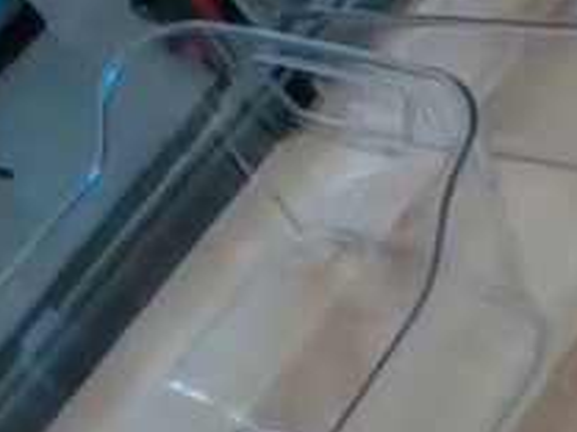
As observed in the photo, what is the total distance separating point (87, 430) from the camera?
0.407 meters

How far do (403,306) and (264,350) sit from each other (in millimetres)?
64

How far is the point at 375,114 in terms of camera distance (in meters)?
0.442

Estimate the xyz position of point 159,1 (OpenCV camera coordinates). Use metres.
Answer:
(-0.282, -0.492, 2.262)

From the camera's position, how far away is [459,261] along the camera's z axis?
36.1 cm

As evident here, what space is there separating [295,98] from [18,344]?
176 millimetres

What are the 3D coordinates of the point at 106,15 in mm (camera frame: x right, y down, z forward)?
(-463, -526, 2617)

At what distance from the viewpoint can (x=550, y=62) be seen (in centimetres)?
40.5

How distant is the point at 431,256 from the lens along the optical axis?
370 millimetres

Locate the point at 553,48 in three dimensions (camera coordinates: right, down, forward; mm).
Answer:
(122, -78, 410)

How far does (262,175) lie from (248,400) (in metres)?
0.127

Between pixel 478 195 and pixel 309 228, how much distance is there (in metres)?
0.081

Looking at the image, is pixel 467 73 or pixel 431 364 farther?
pixel 467 73

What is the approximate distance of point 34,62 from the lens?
2638mm

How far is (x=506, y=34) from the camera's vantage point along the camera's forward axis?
17.00 inches

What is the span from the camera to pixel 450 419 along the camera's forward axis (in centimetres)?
31.6

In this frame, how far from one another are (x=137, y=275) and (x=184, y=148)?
0.217 feet

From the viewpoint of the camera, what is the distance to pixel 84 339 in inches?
17.02

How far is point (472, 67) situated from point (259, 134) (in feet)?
0.361
